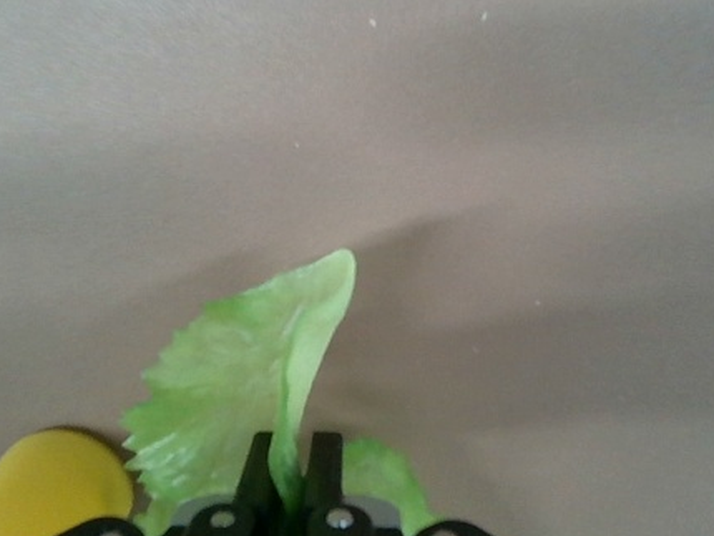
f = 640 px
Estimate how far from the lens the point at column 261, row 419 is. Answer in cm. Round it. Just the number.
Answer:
17
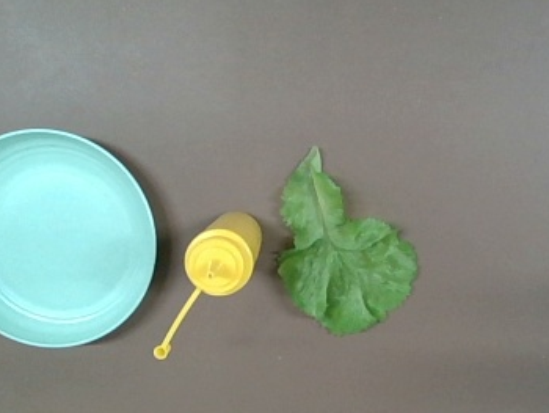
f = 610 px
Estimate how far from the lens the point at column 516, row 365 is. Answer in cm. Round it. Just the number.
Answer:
55
